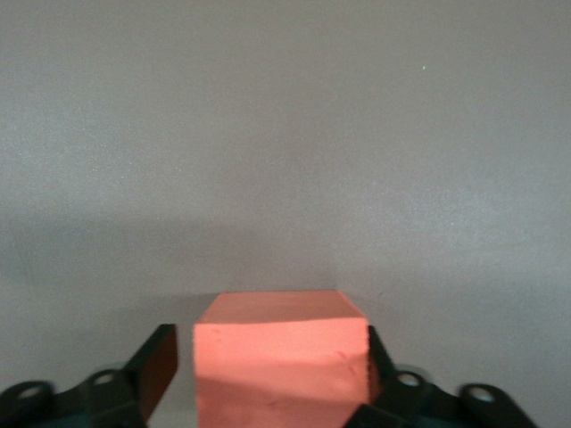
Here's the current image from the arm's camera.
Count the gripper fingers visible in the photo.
There are two gripper fingers.

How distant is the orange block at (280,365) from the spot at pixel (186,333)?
0.080m.

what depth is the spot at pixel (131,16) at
0.177m.

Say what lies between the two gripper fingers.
an orange-pink block

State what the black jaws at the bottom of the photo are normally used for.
gripping objects

